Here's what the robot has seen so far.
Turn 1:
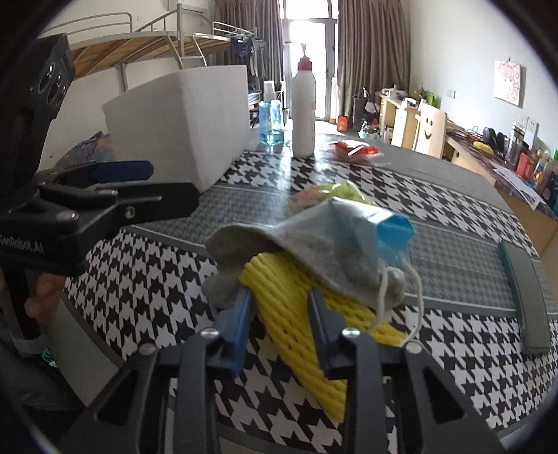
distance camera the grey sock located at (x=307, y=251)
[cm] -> It's 14.4 cm away.
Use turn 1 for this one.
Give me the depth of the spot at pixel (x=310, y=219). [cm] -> About 16.5 cm from the camera.
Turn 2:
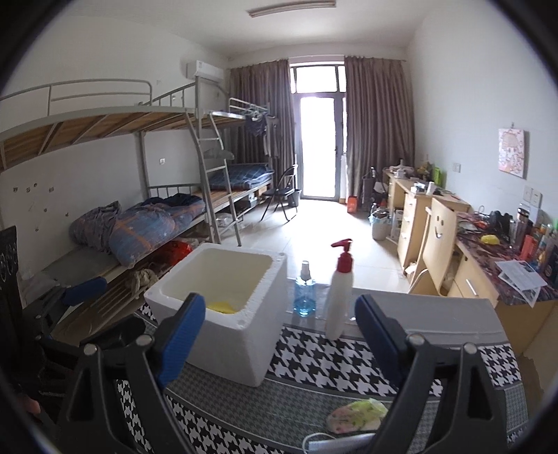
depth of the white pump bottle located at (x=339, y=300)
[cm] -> 33.0 cm from the camera.
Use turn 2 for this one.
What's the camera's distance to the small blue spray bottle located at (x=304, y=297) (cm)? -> The camera is 42.0 cm from the small blue spray bottle located at (x=304, y=297).
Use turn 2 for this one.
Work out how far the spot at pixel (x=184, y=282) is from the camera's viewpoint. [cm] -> Approximately 33.2 cm.
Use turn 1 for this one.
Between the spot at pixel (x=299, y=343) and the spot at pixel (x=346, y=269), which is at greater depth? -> The spot at pixel (x=346, y=269) is the farther one.
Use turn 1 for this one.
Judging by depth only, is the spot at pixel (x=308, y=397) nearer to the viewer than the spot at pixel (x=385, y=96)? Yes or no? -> yes
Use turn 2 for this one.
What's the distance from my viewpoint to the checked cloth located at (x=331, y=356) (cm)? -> It's about 33.3 cm away.
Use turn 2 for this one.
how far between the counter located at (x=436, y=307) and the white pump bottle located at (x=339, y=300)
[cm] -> It's about 30.1 cm.
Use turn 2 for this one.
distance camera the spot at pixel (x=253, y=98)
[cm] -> Roughly 329.9 cm.
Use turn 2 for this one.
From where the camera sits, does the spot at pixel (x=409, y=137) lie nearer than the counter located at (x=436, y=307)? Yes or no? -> no
